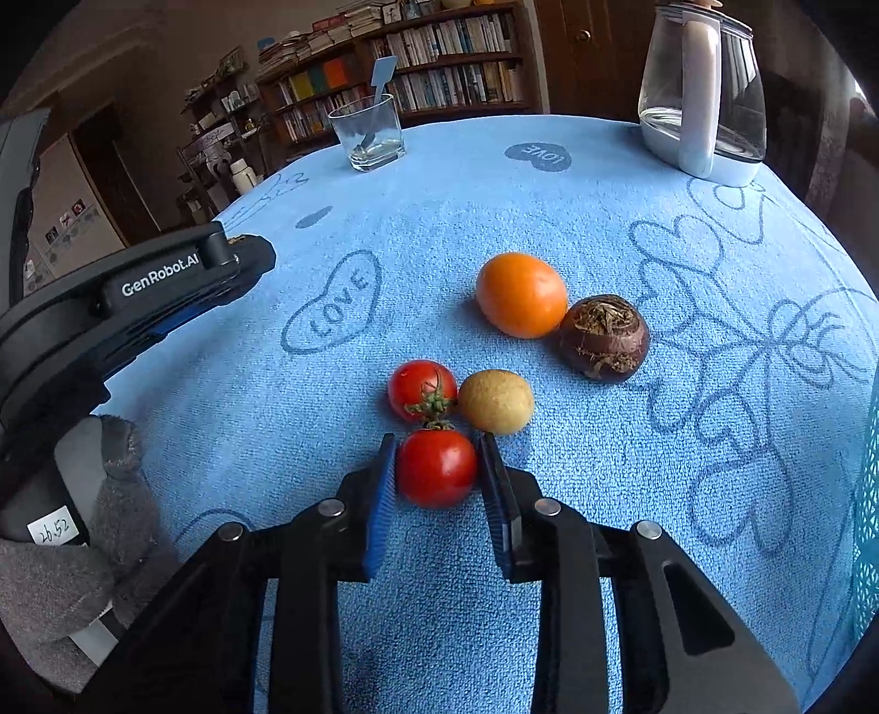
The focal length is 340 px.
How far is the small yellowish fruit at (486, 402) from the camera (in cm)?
12.1
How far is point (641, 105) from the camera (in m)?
0.241
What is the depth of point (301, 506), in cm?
12.3
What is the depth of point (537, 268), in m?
0.131
